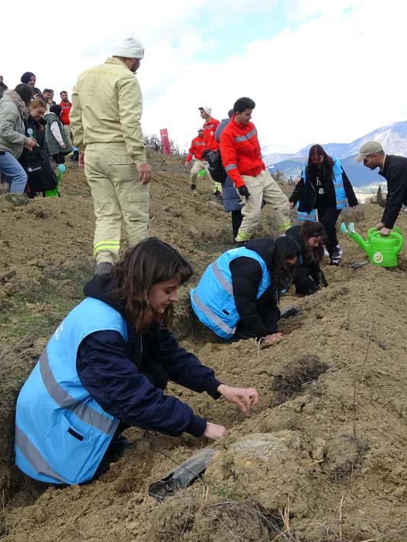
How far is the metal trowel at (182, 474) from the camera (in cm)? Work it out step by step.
Edge pixels: (150, 496), (216, 450)
Actual span ≈ 32.2 cm
Apparent span = √((216 − 150)² + (496 − 450)²) = 80 px
Focal length ≈ 600 px
Depth = focal length × actual span / apparent span = 600 × 32.2 / 80 = 241.5 cm
